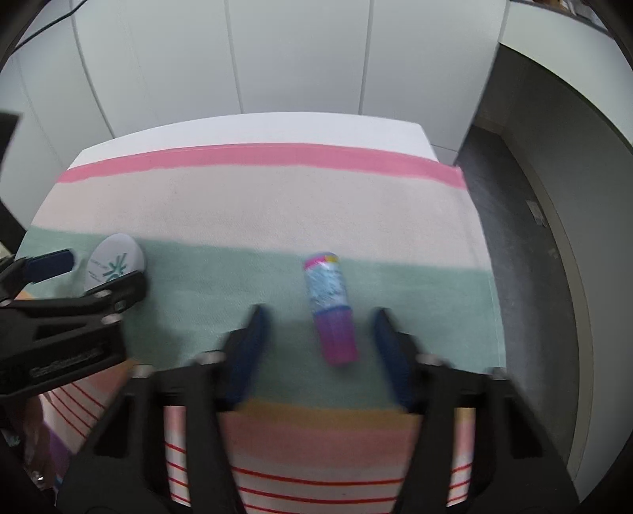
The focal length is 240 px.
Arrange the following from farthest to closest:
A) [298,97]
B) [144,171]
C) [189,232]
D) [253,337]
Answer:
[298,97] > [144,171] > [189,232] > [253,337]

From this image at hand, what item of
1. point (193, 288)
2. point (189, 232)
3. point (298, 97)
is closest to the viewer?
point (193, 288)

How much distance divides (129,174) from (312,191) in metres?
0.206

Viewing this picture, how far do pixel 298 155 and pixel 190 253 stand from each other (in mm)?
120

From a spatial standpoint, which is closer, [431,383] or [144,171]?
[431,383]

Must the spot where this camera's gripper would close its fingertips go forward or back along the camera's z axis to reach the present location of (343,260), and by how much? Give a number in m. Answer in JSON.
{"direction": "forward", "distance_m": 0.019}

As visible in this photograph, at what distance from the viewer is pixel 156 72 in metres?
0.648

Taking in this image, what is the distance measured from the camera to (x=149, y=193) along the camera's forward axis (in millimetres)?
181

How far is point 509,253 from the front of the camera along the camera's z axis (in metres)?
0.681

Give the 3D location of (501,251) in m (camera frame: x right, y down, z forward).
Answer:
(0.644, 0.007, 0.684)

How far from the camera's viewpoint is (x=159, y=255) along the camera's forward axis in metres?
0.148

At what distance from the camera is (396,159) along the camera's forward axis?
202 mm

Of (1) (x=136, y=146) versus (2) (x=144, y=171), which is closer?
(2) (x=144, y=171)

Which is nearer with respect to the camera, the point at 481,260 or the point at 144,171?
the point at 481,260

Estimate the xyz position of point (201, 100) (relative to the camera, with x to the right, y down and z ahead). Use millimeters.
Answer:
(-487, -623, 794)

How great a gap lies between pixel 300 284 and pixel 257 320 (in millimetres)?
38

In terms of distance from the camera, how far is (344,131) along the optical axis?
0.224m

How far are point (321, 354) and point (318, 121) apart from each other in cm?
22.2

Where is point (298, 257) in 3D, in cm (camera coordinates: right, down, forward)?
(-1.2, 0.4, 14.9)

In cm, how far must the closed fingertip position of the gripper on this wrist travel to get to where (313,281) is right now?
2.0

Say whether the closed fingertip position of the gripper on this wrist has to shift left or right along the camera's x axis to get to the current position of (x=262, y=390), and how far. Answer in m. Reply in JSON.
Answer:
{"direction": "left", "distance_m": 0.030}

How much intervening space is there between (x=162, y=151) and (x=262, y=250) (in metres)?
0.187

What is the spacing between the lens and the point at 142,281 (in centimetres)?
12.3

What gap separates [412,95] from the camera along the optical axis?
69.1 cm

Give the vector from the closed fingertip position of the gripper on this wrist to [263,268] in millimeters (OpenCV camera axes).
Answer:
(-34, -25, 15)

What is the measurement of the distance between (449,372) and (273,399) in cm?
8.5

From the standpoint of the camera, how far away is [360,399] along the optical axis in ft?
0.348
